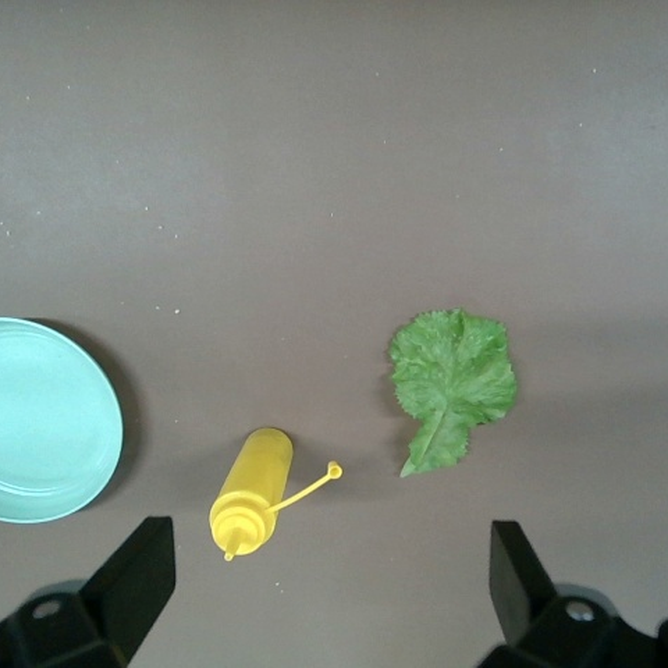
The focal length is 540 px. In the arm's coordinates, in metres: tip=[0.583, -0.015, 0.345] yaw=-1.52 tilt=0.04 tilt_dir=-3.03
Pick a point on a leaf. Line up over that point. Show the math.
Leaf: pixel (451, 376)
Going straight down, the gripper lands at: (357, 342)
Error right in the picture ~ 0.086 m
Error up in the picture ~ -0.032 m
Picture right, in the arm's axes = (cos(yaw), sin(yaw)) = (cos(-1.52), sin(-1.52)) = (0.051, -0.999)
Picture up, in the arm's axes = (-sin(yaw), cos(yaw)) = (0.999, 0.051)
Move = error right * picture right + error up * picture up = 0.086 * (0.051, -0.999) + (-0.032) * (0.999, 0.051) = (-0.028, -0.088) m
Target = tip + move = (0.583, -0.015) + (-0.028, -0.088) = (0.555, -0.103) m
Distance to move = sqrt((-0.028)**2 + (-0.088)**2) = 0.092 m
Lined up to begin with (within 0.02 m)? 0.092 >= 0.02, so no
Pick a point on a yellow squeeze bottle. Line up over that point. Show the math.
Yellow squeeze bottle: pixel (248, 504)
Going straight down, the gripper lands at: (357, 342)
Error right in the picture ~ -0.077 m
Error up in the picture ~ -0.093 m
Picture right, in the arm's axes = (cos(yaw), sin(yaw)) = (cos(-1.52), sin(-1.52)) = (0.051, -0.999)
Picture up, in the arm's axes = (-sin(yaw), cos(yaw)) = (0.999, 0.051)
Move = error right * picture right + error up * picture up = -0.077 * (0.051, -0.999) + (-0.093) * (0.999, 0.051) = (-0.097, 0.072) m
Target = tip + move = (0.583, -0.015) + (-0.097, 0.072) = (0.486, 0.057) m
Distance to move = sqrt((-0.097)**2 + 0.072**2) = 0.121 m
Lined up to begin with (within 0.02 m)? 0.121 >= 0.02, so no
